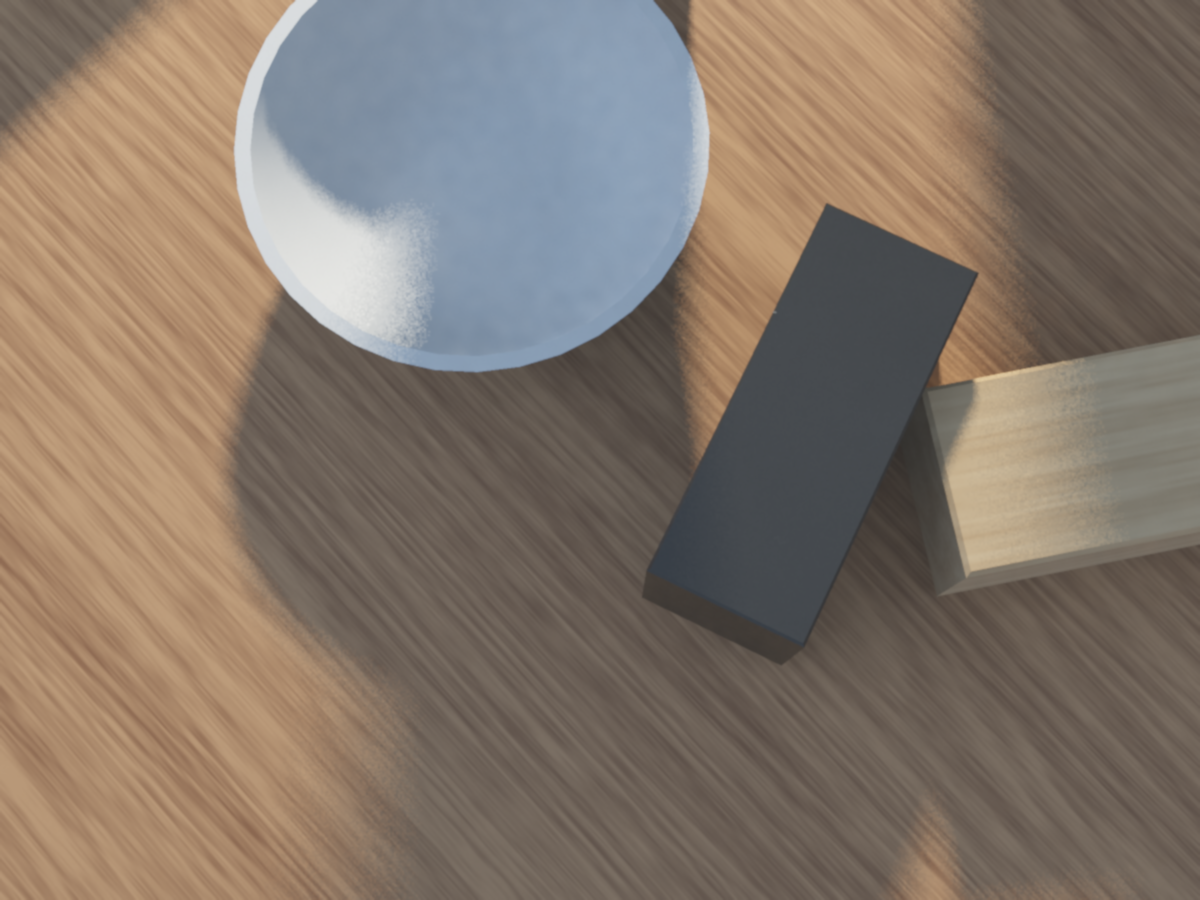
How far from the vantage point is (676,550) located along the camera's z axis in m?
0.30

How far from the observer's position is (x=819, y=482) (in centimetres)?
29.9

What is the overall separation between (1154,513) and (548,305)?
0.397ft

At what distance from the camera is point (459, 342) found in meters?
0.33

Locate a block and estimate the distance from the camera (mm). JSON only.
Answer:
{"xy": [808, 436], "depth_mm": 300}

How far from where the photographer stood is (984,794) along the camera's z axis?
328mm

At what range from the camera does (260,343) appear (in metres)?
0.35

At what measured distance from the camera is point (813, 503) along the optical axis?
0.30 meters

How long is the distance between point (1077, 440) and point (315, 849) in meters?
0.16

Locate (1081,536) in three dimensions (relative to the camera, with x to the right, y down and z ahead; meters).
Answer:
(0.086, 0.016, 0.308)

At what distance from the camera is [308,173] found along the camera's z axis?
1.116ft

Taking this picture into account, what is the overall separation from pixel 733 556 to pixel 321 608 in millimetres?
88

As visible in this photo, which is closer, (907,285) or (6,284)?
(907,285)

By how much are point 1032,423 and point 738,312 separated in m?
0.07

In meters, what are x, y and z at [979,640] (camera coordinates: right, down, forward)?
(0.074, 0.037, 0.334)

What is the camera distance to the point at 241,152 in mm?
324

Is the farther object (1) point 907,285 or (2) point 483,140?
(2) point 483,140
